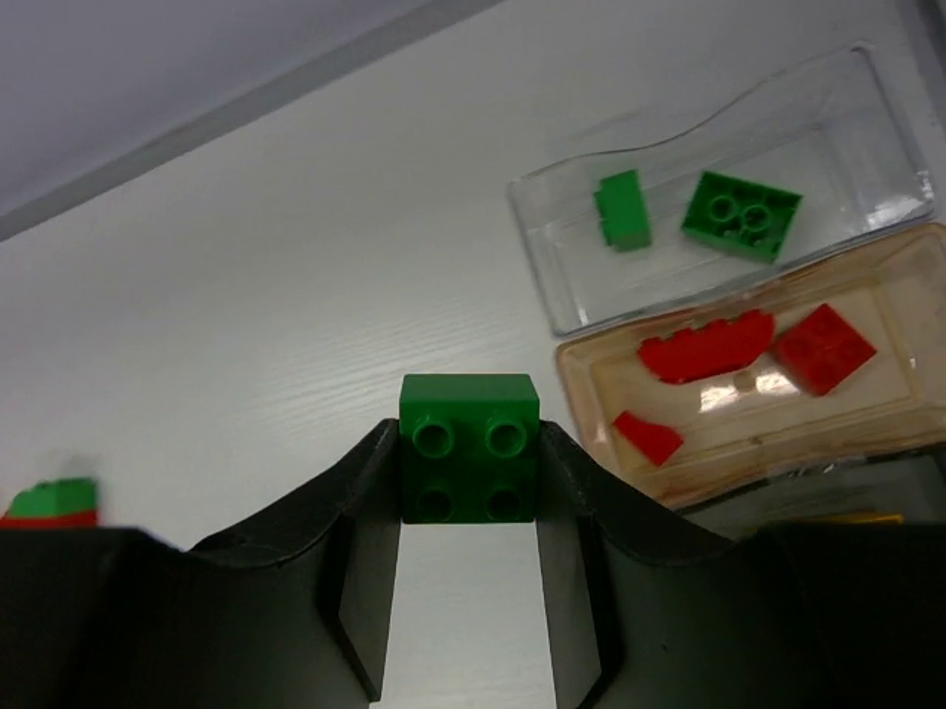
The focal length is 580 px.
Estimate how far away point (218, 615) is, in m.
0.048
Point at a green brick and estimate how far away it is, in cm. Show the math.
Pixel: (467, 424)
Edges: (469, 375), (469, 522)
Size in the image = 522 - 375 = 147 px
Real size ≈ 3.4 cm
Depth = focal length · real size / size in the image = 580 · 3.4 / 147 = 13.4 cm
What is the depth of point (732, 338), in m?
0.268
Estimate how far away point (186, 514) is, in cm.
40.2
